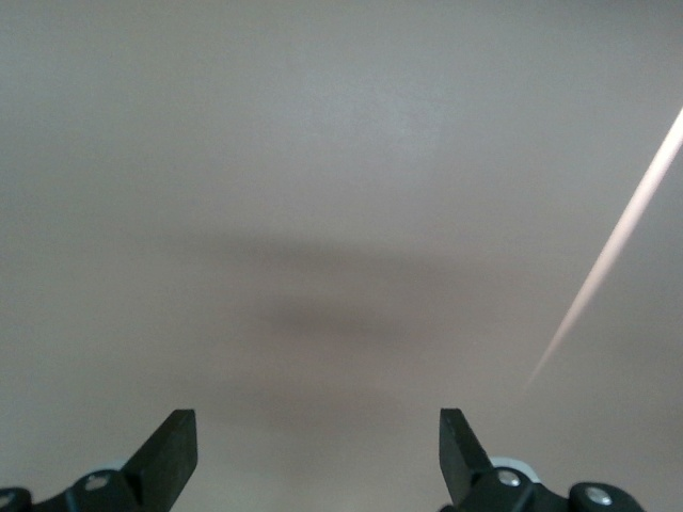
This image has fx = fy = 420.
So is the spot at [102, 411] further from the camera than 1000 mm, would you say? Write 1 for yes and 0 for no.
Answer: 0
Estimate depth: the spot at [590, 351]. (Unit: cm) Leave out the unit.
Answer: 55.3
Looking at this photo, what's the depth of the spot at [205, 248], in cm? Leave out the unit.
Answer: 53.6
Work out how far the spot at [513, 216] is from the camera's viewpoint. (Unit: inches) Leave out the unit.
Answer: 20.4
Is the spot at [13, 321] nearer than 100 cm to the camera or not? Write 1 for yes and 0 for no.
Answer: 1
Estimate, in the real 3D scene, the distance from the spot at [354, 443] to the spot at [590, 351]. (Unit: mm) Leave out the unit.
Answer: 348
